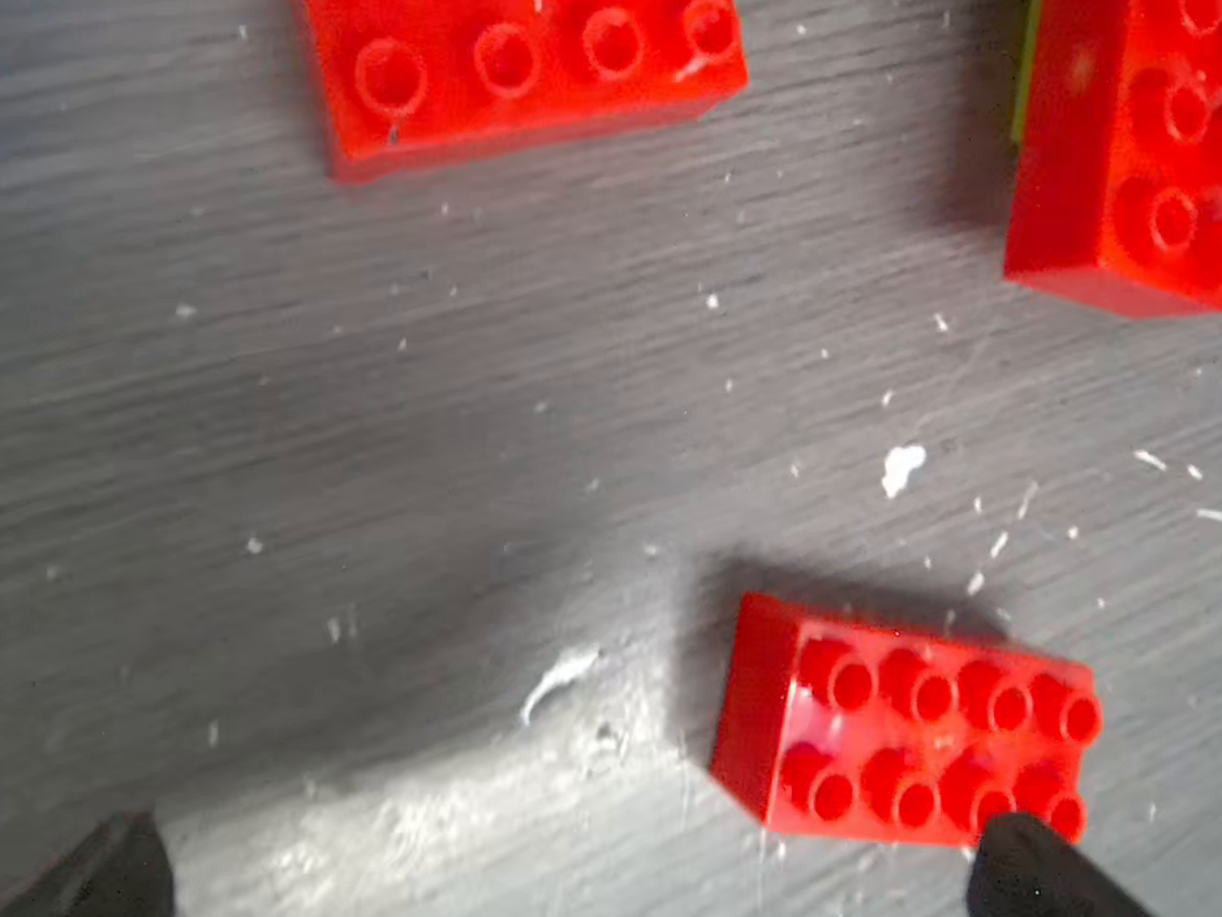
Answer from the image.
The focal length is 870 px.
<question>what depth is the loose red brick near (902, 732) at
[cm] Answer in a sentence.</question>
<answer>The depth of the loose red brick near (902, 732) is 14.4 centimeters.</answer>
